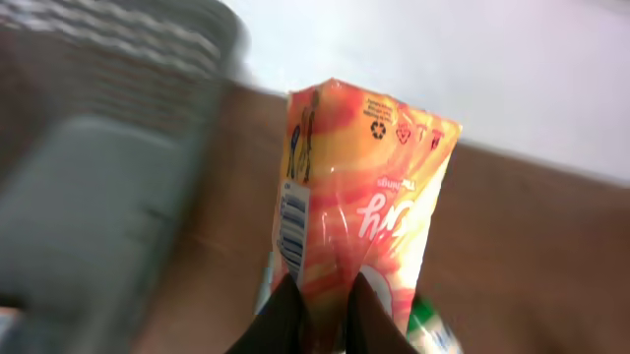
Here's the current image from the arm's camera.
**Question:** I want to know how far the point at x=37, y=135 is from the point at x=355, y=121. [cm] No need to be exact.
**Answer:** That's roughly 56 centimeters.

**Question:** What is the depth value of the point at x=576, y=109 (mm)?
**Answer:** Depth: 660 millimeters.

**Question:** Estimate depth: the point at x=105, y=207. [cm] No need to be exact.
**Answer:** 45 centimeters, roughly.

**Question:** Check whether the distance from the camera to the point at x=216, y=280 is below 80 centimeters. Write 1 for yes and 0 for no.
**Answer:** 1

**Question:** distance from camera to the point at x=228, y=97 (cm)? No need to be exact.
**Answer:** Around 65 centimeters.

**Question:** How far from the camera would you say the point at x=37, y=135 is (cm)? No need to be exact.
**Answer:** Approximately 45 centimeters.

